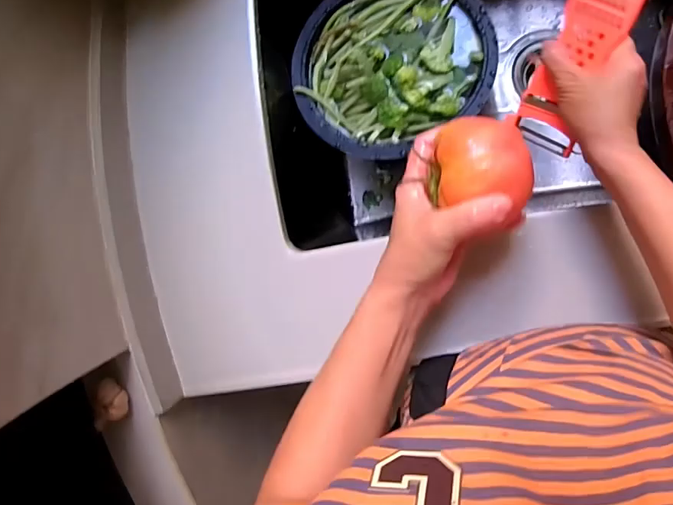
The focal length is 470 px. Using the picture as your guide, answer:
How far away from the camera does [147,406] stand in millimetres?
486

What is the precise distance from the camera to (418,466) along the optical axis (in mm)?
215

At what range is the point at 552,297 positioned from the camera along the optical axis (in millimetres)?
388

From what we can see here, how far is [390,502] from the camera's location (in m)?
0.20

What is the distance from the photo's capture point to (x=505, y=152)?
0.29m

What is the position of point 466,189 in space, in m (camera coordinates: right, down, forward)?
(0.080, -0.041, 0.288)

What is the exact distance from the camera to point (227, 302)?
47.1 centimetres

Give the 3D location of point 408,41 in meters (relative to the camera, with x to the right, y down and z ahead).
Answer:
(0.065, -0.246, 0.506)

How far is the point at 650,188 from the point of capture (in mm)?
263

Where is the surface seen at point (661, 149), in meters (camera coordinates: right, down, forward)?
(0.271, -0.103, 0.333)

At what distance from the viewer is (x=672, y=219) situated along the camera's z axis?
0.25 m

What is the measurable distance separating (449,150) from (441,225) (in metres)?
0.05

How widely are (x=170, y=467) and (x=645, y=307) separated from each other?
53.8 centimetres

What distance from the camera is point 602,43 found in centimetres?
29.5
